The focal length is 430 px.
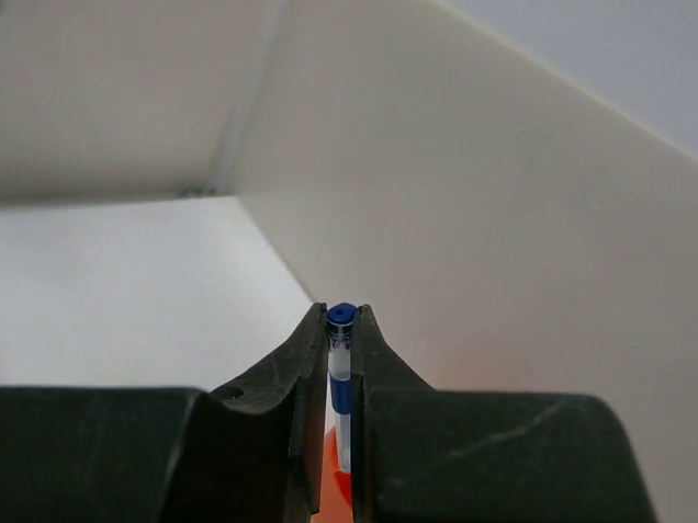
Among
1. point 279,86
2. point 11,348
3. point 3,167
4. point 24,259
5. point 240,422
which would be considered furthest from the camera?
point 279,86

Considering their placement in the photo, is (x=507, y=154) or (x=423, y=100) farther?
(x=423, y=100)

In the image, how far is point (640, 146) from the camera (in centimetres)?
39.5

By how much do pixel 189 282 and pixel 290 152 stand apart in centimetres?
26.9

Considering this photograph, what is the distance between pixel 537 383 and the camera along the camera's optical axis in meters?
0.51

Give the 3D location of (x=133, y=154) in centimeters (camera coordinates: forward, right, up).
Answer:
(70.3, -35.1, 17.5)

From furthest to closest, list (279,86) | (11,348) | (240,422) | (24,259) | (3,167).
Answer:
(279,86) → (3,167) → (24,259) → (11,348) → (240,422)

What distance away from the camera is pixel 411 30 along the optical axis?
0.53m

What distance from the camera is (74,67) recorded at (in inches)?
21.90

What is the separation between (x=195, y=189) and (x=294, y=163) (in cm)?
24.1

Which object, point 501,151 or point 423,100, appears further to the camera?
point 423,100

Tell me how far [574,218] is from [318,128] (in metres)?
0.40

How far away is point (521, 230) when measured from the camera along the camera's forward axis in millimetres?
487

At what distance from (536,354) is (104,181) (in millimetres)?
696

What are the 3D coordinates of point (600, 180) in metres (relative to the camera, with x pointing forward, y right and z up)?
(0.422, 0.252, 0.081)

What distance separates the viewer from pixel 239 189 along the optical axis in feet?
2.79

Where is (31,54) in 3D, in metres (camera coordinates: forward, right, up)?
(0.519, -0.381, 0.249)

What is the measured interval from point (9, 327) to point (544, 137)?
0.63 meters

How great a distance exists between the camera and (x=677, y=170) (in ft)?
1.25

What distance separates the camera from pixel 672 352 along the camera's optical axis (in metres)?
0.41

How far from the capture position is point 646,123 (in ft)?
1.33

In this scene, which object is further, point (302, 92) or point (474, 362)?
point (302, 92)

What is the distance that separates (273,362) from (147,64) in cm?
65.7
